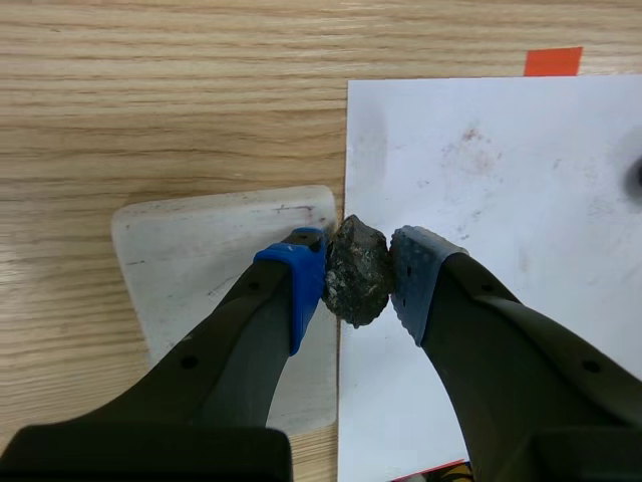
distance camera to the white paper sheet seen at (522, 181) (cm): 14
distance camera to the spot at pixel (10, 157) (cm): 10
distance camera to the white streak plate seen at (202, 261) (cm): 11
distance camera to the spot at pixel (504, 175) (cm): 14
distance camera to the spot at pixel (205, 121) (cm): 10
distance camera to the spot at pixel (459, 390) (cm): 11
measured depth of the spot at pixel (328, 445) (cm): 18
